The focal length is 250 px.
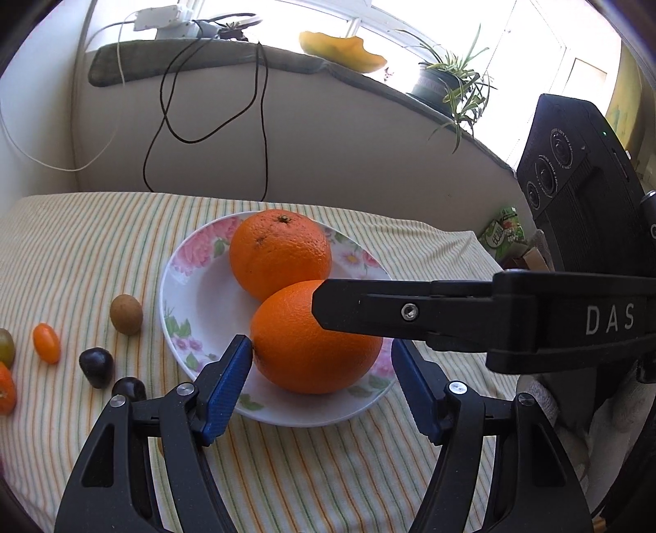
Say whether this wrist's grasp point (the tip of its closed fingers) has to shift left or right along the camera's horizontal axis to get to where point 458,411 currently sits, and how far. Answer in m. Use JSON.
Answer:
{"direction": "right", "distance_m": 0.040}

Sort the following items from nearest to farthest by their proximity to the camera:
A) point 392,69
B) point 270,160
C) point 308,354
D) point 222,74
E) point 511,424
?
point 511,424 → point 308,354 → point 222,74 → point 270,160 → point 392,69

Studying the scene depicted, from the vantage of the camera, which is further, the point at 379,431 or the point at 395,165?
the point at 395,165

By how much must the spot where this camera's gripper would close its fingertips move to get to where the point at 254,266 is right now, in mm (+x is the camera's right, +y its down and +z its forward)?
(-42, -38, 18)

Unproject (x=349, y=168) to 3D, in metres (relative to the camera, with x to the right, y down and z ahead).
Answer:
(0.053, -0.210, 0.479)

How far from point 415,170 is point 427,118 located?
0.423 ft

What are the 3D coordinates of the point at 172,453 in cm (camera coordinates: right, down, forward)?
(-3.9, 4.7, 4.3)

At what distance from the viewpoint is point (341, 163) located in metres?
0.469

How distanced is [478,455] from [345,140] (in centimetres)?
48.9

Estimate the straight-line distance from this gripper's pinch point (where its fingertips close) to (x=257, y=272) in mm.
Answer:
56

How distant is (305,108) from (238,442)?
0.455 metres

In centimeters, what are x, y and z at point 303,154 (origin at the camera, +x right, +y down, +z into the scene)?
(-3.8, -22.0, 43.5)

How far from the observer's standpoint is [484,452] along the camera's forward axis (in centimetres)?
14.1

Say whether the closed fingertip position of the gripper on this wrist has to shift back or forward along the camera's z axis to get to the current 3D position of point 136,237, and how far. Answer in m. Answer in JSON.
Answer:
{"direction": "forward", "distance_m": 0.050}

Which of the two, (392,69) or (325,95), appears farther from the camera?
(392,69)

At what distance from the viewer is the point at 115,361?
112 mm

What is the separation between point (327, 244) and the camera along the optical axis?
6.95 inches

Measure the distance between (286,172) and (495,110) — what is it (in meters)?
1.655

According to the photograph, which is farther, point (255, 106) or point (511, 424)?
point (255, 106)

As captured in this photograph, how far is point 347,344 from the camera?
0.358ft

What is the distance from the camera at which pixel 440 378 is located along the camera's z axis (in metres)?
0.077

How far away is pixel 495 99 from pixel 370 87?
1.493 metres

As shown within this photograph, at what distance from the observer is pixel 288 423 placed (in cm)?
10.5

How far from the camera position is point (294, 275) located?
0.153 m

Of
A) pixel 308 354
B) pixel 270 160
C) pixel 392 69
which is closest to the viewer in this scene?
pixel 308 354

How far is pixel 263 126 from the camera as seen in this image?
0.372 metres

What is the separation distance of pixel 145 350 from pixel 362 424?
0.496 feet
